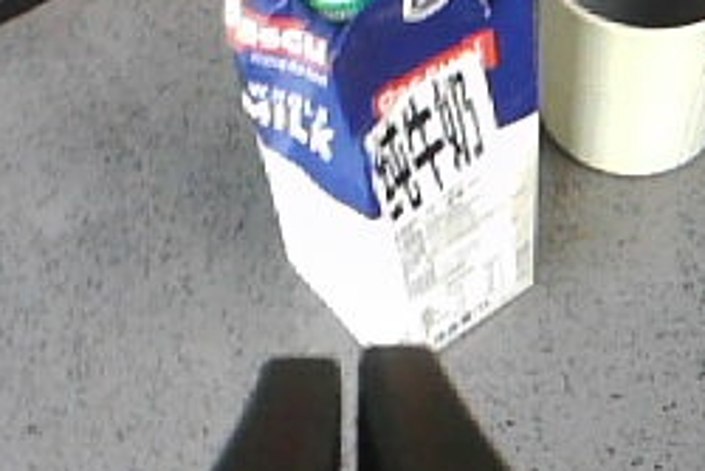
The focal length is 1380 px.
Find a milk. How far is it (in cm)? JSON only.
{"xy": [390, 122], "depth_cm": 42.6}
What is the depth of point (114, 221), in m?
0.58
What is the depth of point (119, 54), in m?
0.64
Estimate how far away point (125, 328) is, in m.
0.55
